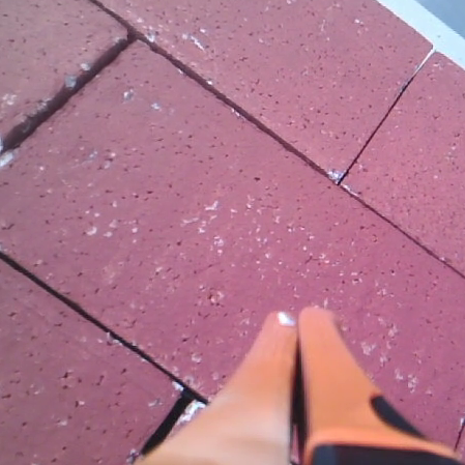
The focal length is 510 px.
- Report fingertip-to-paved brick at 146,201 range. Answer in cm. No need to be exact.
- 13 centimeters
